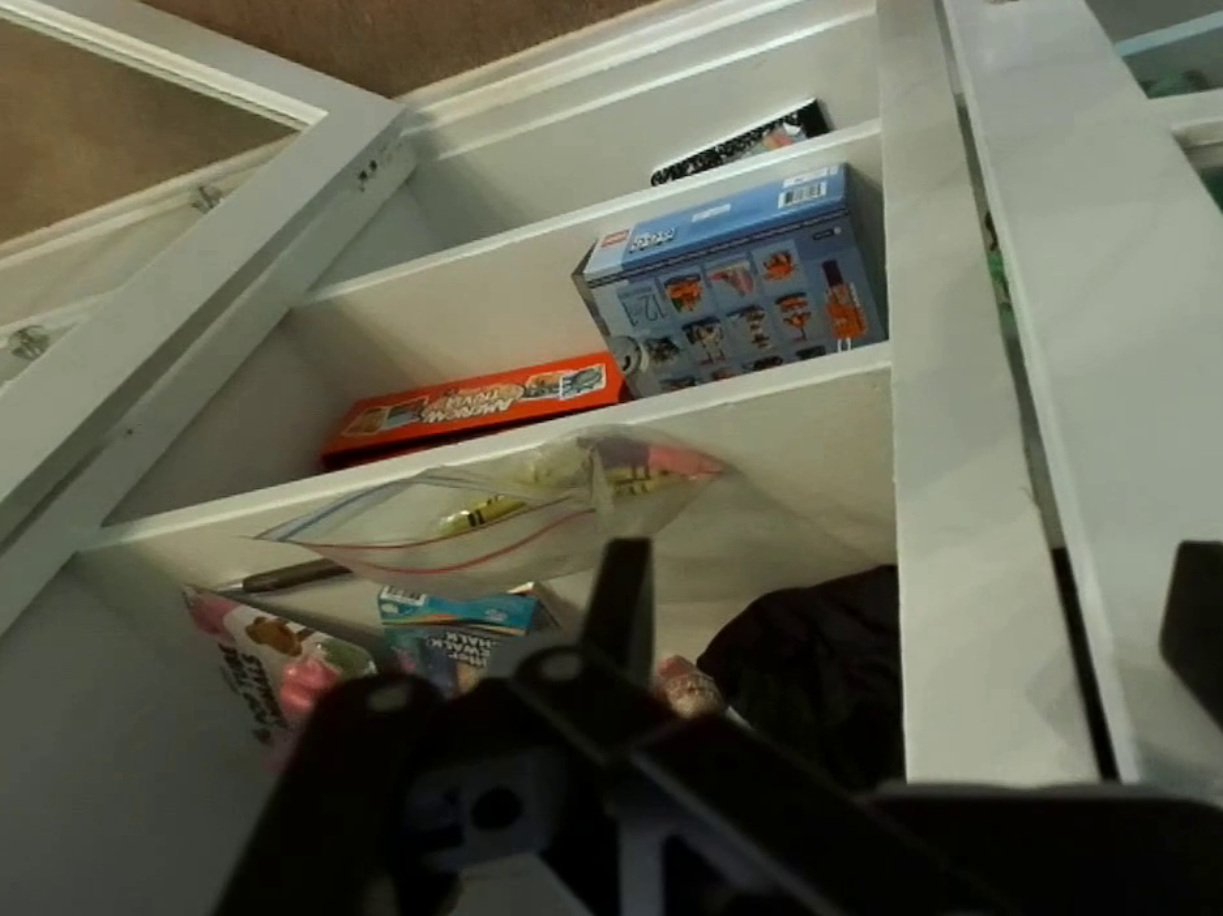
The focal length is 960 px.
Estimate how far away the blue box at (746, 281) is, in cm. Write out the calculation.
True size ≈ 19.6 cm
Endpoints: (598, 322), (862, 250)
Size in the image = √((862 - 598)² + (322 - 250)²) = 274 px
Depth = focal length · true size / size in the image = 960 · 19.6 / 274 = 68.7 cm
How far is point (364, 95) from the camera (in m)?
0.99
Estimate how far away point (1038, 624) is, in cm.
26.1
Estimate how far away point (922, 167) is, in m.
0.51
